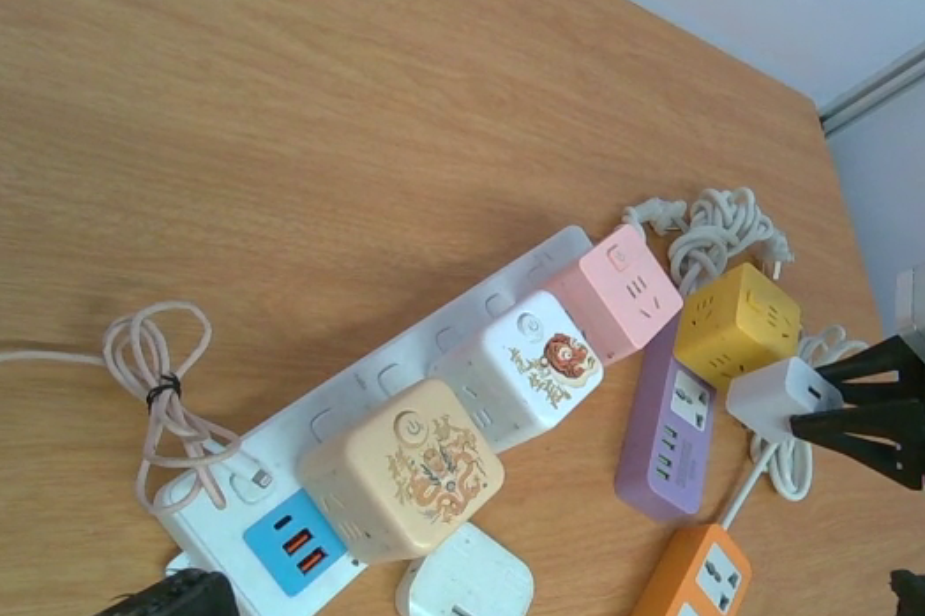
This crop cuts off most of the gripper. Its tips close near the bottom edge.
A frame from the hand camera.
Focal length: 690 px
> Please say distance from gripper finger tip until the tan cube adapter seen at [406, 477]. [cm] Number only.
17.9
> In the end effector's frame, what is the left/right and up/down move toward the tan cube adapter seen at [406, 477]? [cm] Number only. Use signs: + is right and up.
[-5.9, -8.2]
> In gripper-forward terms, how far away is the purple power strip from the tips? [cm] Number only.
29.3
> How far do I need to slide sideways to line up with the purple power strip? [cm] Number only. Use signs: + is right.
6.3
